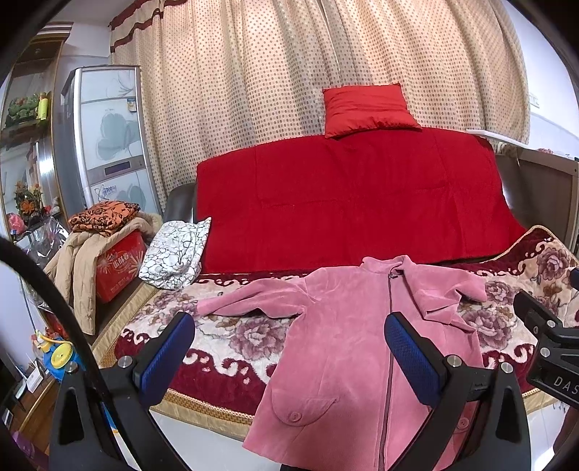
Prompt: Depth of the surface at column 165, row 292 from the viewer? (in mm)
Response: Somewhere near 739 millimeters.

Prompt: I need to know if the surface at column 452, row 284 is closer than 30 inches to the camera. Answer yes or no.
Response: Yes

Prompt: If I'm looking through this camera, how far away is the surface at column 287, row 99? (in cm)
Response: Roughly 91.6 centimeters.

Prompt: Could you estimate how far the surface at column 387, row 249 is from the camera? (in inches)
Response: That's 26.9 inches.

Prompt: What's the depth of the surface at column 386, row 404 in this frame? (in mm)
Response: Its depth is about 254 millimeters.

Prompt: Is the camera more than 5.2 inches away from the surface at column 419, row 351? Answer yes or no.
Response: No

